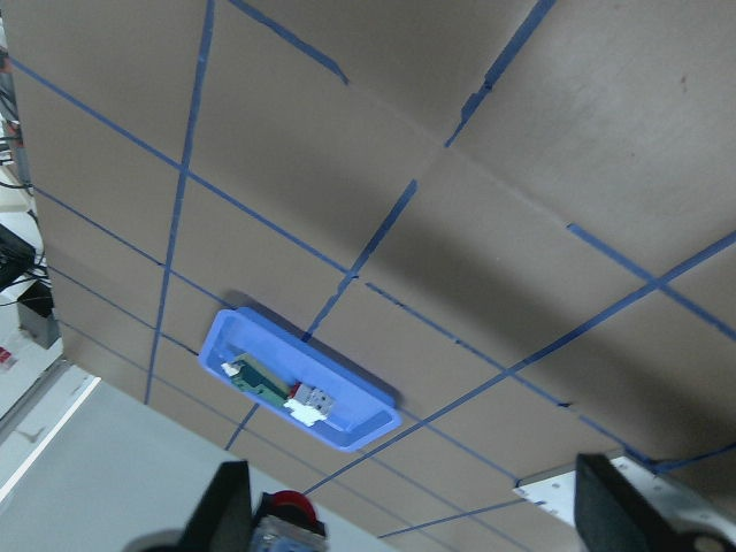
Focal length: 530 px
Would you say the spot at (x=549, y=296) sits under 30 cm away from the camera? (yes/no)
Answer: no
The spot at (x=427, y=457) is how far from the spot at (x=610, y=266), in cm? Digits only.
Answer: 57.9
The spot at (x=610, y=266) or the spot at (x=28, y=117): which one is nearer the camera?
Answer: spot at (x=610, y=266)
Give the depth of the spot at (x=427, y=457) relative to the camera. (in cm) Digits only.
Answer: 96.4
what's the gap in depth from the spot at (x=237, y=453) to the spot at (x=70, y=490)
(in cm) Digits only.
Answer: 79.5
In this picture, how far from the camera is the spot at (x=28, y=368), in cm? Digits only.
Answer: 146.1
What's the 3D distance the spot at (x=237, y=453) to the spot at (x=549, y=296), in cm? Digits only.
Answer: 107.4
